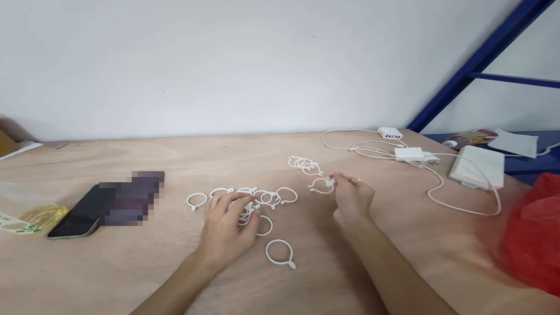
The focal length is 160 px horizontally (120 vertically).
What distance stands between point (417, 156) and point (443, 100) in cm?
34.5

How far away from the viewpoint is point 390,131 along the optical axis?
27.05 inches

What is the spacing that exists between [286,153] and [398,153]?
12.38 inches

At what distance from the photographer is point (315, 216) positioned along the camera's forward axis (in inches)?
13.97

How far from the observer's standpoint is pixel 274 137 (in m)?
0.616

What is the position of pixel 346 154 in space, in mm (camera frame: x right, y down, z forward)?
(196, -15, 556)

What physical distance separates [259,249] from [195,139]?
0.495m

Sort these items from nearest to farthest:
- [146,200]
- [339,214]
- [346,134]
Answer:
[339,214] < [146,200] < [346,134]

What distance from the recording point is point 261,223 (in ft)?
1.055

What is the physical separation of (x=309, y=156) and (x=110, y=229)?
0.520 m

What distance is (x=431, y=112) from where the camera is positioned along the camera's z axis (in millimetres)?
717

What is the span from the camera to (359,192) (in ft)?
1.021

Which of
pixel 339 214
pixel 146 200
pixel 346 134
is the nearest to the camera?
pixel 339 214

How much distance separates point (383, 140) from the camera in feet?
2.157

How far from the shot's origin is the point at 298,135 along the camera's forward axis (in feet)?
2.107

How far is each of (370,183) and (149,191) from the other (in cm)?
53.4

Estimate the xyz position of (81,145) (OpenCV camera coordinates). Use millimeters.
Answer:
(-711, -54, 449)

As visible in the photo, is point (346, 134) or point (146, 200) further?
point (346, 134)

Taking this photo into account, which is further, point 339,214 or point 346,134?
point 346,134

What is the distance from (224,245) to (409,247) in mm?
305

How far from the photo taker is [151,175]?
350 mm

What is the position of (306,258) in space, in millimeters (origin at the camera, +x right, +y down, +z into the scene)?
(36, 209, 287)
